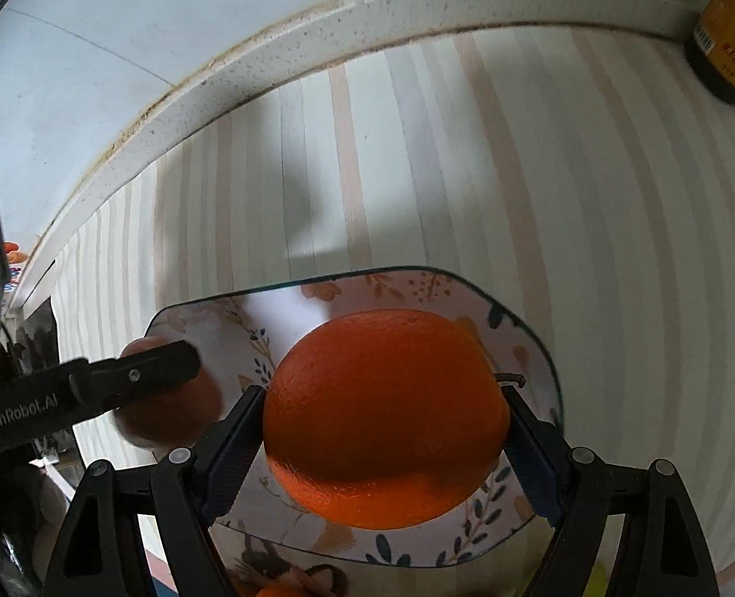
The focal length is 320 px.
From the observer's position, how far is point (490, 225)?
14.5 cm

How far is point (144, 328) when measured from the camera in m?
0.230

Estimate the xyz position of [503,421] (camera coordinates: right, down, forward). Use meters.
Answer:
(0.039, 0.036, 0.082)

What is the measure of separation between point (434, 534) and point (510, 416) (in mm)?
101

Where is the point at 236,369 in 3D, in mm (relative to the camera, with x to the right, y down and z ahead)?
(-81, 44, 183)

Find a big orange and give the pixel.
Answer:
[384,432]

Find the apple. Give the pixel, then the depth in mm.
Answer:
[169,411], 121 mm

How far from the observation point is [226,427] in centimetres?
8.3

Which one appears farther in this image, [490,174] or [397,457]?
[490,174]

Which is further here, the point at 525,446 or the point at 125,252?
the point at 125,252

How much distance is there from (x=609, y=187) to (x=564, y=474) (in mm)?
142

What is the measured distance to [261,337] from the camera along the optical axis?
0.174m

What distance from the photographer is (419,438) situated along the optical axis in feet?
0.238

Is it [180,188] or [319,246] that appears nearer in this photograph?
[319,246]

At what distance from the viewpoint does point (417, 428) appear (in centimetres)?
7.3

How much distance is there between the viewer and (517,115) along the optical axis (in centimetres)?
13.8

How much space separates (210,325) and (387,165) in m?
0.137

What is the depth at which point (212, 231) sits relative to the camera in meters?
0.201

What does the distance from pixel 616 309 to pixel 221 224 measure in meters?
0.241
